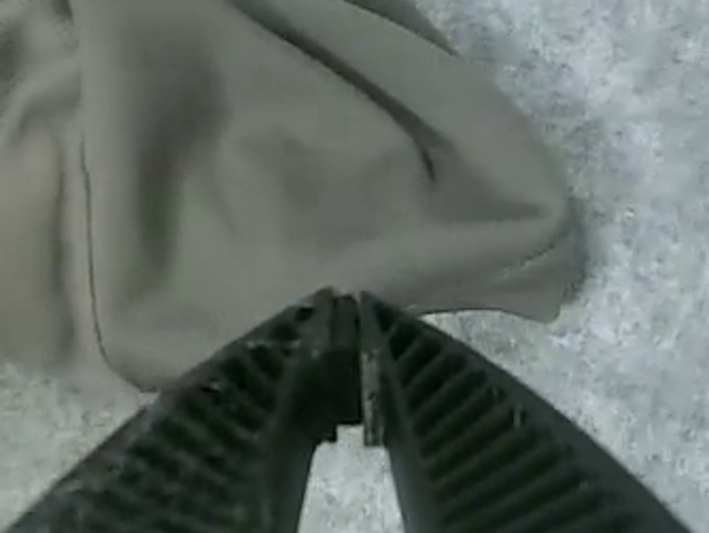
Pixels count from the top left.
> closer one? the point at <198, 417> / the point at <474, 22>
point at <198, 417>
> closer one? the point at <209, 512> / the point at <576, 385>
point at <209, 512>
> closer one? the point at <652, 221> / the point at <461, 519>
point at <461, 519>
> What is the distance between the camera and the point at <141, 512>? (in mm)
94
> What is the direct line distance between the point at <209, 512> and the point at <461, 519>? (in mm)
23
